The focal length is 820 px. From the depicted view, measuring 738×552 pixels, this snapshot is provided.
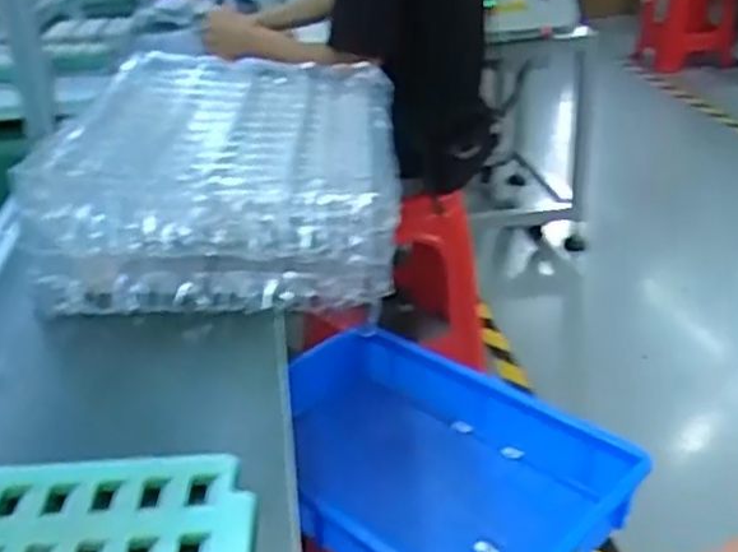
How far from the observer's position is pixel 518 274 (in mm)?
2432

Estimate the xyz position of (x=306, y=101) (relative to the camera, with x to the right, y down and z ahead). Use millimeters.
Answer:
(-88, -246, 1153)

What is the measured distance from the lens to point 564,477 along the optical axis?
0.920 m

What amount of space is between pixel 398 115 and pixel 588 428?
36.11 inches

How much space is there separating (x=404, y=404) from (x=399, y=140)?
2.579 feet

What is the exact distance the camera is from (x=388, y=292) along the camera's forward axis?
2.695 ft

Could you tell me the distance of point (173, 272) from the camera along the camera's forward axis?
77.7cm

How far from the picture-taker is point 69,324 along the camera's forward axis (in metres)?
0.796

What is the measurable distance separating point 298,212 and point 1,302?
301mm

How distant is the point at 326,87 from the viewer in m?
1.181

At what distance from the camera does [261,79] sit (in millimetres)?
1186

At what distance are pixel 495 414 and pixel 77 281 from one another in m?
0.499

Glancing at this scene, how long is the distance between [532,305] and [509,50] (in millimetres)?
736

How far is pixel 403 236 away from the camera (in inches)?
67.75

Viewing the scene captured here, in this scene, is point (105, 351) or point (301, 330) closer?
point (105, 351)

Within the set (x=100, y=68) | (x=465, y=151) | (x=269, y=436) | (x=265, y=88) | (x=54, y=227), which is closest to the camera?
(x=269, y=436)

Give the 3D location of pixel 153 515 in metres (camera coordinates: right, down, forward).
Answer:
(-0.140, 0.156, 0.528)

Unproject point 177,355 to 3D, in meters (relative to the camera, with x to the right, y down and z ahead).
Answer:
(-0.188, 0.078, 0.799)

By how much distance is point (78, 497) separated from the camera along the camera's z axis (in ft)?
1.803

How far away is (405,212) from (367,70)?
1.615ft

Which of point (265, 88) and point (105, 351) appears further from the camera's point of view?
point (265, 88)

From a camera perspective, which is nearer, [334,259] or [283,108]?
[334,259]

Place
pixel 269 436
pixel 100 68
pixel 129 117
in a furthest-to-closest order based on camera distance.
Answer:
pixel 100 68, pixel 129 117, pixel 269 436
